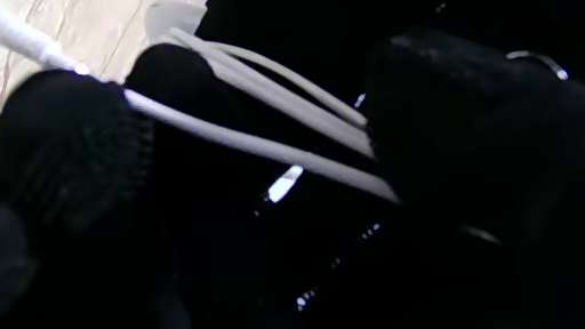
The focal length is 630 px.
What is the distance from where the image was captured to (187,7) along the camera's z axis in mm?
609

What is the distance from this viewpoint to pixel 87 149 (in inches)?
2.69

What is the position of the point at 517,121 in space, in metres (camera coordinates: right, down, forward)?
(0.027, -0.005, 0.076)

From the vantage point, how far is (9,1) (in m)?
0.290

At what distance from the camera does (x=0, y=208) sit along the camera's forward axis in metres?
0.063

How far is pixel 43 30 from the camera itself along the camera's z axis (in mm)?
337

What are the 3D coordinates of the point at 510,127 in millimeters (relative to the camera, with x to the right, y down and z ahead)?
(26, -5, 76)

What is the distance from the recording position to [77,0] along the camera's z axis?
1.198ft

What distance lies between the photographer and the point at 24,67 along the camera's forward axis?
1.091ft

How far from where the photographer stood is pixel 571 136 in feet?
0.233

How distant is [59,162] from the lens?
2.59 inches
